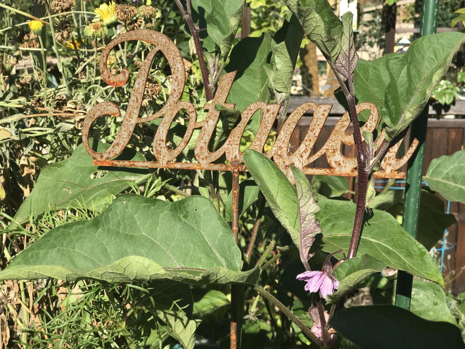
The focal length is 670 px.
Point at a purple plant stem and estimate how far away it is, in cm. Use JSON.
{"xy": [359, 164], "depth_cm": 74.8}
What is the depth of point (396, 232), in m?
0.785
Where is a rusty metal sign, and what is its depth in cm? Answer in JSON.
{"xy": [212, 120], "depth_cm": 84.5}
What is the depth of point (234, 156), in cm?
84.7
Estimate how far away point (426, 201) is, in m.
1.083
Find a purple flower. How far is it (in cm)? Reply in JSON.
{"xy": [319, 282], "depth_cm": 72.8}
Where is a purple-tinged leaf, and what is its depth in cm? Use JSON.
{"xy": [305, 215], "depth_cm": 72.9}
